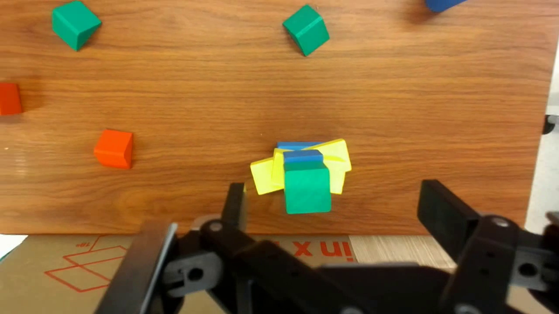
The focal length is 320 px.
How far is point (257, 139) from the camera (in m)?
0.34
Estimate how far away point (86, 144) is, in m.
0.34
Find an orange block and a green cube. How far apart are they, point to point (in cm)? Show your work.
Orange block: pixel (113, 147), depth ≈ 32.4 cm
Green cube: pixel (305, 26), depth ≈ 29.7 cm
Offset in the image plane ≈ 22.2 cm
Depth offset = 32.4 - 29.7 = 2.7 cm
Distance = √(offset in the image plane² + depth offset²) = √(22.2² + 2.7²) = 22.4 cm
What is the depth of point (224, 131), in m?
0.34
